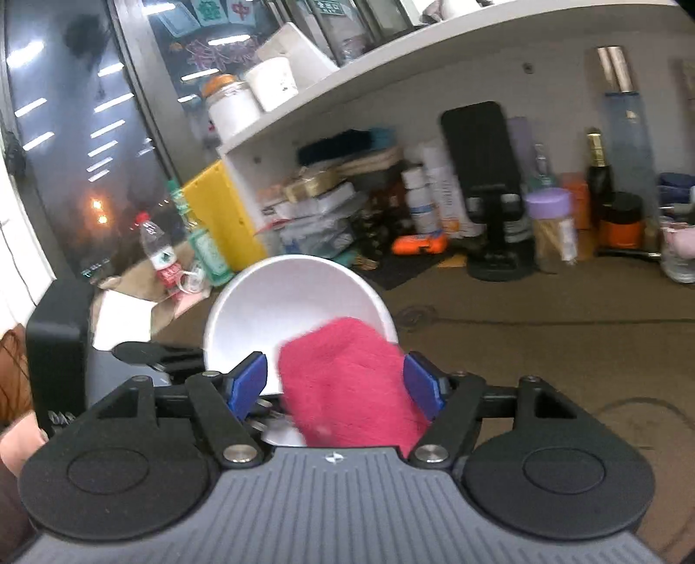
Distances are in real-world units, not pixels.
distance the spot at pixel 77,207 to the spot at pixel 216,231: 631 millimeters.
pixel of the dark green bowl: Not in this picture.
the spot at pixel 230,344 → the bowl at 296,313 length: 54 millimeters.
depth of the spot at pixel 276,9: 1131 millimeters.
